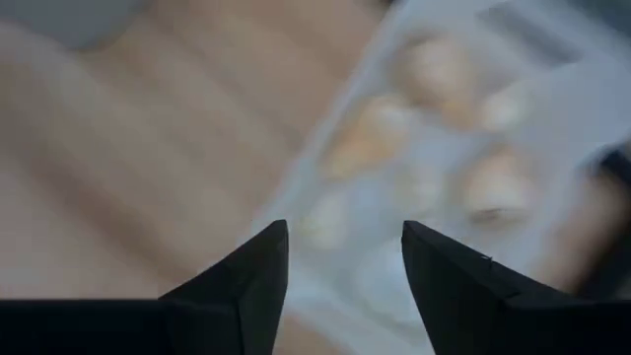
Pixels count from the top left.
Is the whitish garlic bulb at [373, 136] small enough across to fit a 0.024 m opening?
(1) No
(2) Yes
1
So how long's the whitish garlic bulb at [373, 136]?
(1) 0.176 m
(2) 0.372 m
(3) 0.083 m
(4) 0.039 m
3
